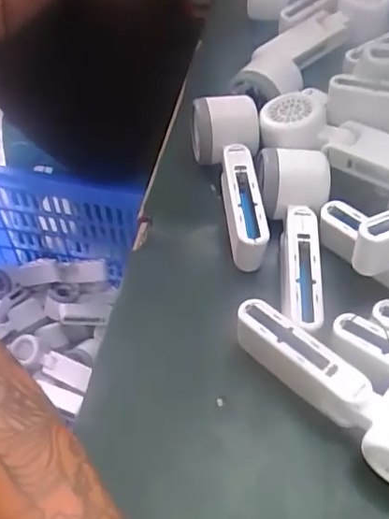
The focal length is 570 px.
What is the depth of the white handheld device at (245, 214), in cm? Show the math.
Edge pixels: (223, 96), (241, 271)
Real span ≈ 14.4 cm
Apparent span = √((241 − 223)² + (271 − 96)²) = 176 px
Depth = focal length × real span ÷ apparent span = 570 × 14.4 ÷ 176 = 46.6 cm
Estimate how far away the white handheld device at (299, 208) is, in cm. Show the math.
Edge pixels: (295, 149), (295, 323)
Real span ≈ 13.5 cm
Apparent span = 323 − 149 = 174 px
Depth = focal length × real span ÷ apparent span = 570 × 13.5 ÷ 174 = 44.2 cm
